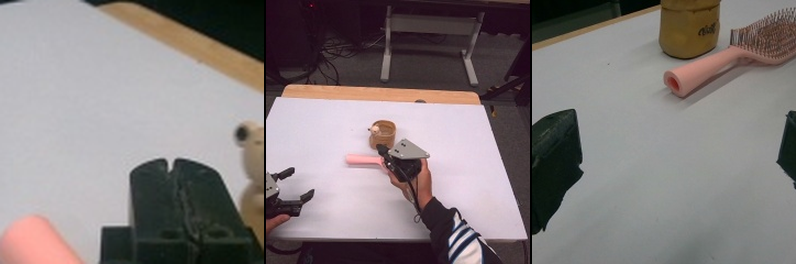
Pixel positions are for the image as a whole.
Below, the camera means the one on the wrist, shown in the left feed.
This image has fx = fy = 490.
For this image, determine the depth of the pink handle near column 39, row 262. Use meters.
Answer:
The camera is 0.205 meters from the pink handle near column 39, row 262.
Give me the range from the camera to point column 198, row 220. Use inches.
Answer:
I'd say 3.2 inches.
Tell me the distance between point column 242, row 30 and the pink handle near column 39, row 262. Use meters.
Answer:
Looks like 1.604 meters.
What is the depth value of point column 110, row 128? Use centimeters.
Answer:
Point column 110, row 128 sits about 34.9 centimeters away.
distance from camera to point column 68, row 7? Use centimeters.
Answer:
Maybe 53.9 centimeters.
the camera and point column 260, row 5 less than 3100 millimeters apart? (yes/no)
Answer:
Yes
